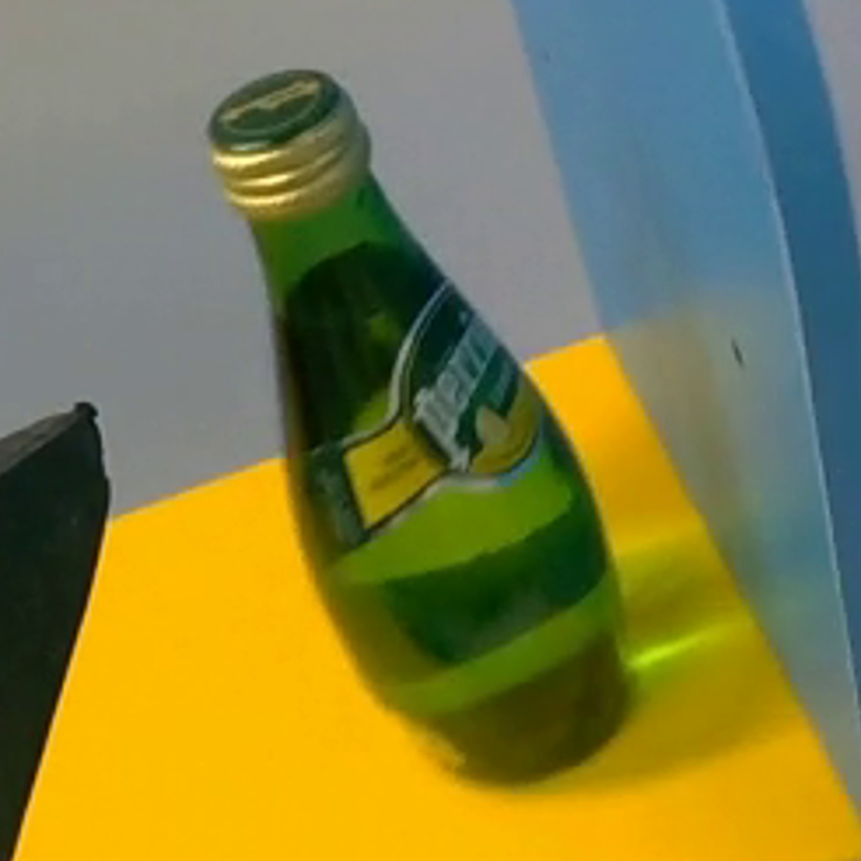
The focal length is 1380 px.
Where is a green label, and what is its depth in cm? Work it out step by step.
Position in the image: (460, 397)
Endpoints: (333, 526), (506, 352)
Size in pixels = √((506 - 333)² + (526 - 352)²) = 245 px
Physical size ≈ 5.0 cm
Depth = focal length × physical size / size in pixels = 1380 × 5.0 / 245 = 28.2 cm
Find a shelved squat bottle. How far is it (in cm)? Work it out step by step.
Position in the image: (446, 509)
Endpoints: (292, 479), (524, 372)
Size in pixels = √((524 - 292)² + (479 - 372)²) = 255 px
Physical size ≈ 5.3 cm
Depth = focal length × physical size / size in pixels = 1380 × 5.3 / 255 = 28.7 cm
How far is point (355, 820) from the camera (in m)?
0.347
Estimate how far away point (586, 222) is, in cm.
39.9
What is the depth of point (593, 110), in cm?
32.2
